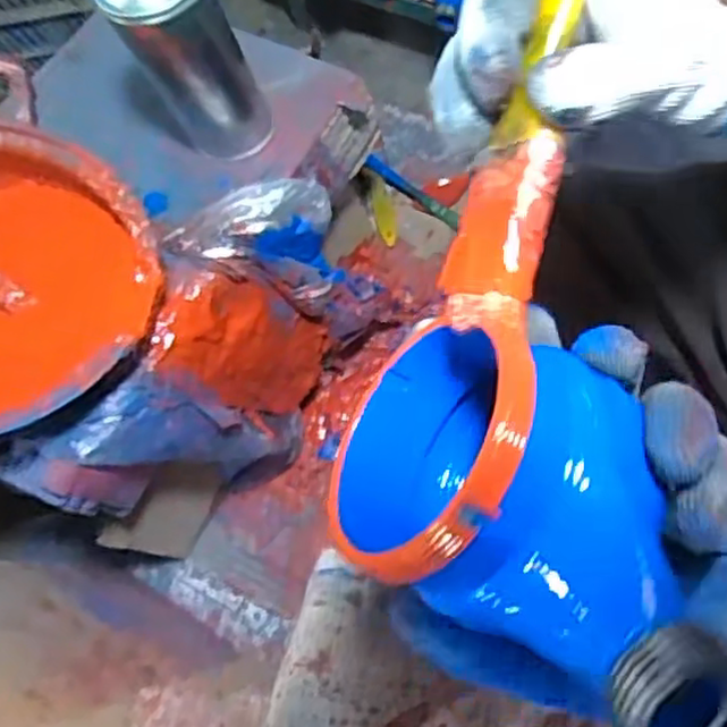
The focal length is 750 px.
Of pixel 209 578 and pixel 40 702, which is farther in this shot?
pixel 209 578

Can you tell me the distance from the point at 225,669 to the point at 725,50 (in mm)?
620

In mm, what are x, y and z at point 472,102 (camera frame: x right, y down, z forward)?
(36, -86, 237)

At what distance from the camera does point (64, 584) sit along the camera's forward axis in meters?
0.693

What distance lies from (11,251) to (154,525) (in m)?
0.259

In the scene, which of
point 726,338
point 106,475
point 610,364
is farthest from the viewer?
point 106,475

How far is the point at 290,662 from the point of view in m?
0.407

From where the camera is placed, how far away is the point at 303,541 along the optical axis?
77.9 centimetres

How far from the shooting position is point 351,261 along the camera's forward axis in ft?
2.702

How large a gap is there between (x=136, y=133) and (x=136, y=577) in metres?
0.412

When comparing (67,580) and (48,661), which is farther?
(67,580)

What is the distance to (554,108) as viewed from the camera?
0.687 feet

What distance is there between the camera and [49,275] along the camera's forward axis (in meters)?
0.599

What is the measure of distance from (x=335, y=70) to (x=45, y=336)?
298 mm

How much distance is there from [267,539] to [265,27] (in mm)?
667

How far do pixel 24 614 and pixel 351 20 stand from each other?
28.74 inches

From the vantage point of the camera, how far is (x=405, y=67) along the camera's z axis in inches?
38.24

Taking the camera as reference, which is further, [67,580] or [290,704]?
[67,580]

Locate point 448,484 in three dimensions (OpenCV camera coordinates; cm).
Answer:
(3.1, 3.8, 25.8)

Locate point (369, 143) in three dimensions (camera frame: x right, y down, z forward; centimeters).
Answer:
(1.0, -20.4, 68.3)

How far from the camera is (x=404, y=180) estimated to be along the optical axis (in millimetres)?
876

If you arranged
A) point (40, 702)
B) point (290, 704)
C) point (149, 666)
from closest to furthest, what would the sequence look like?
1. point (290, 704)
2. point (40, 702)
3. point (149, 666)

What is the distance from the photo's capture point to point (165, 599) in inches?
30.82
